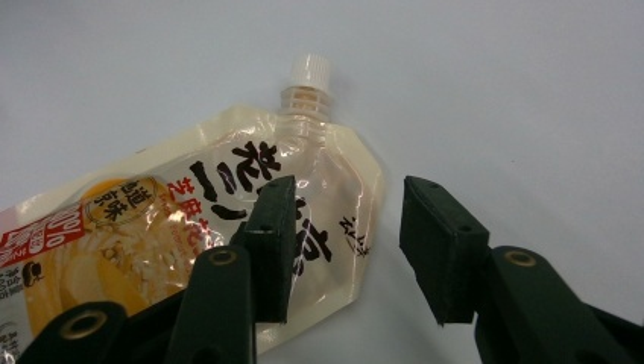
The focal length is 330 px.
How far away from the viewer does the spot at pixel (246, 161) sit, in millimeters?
134 mm
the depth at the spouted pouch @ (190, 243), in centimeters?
11.3 cm
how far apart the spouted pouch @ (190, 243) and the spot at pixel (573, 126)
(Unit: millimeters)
171 mm
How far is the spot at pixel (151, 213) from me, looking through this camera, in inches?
4.6 in
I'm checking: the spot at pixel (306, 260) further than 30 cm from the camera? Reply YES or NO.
NO
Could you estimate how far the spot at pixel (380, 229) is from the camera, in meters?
0.130 m
